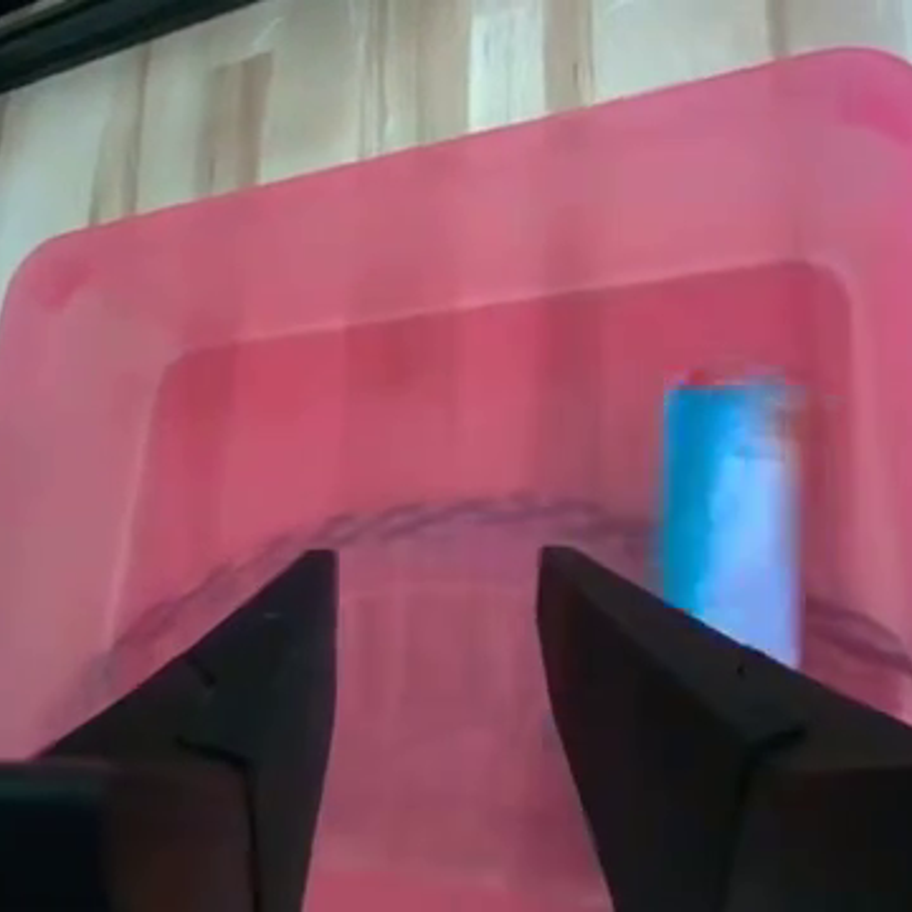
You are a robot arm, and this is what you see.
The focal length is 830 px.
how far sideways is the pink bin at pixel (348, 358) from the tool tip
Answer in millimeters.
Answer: Left 20 millimeters
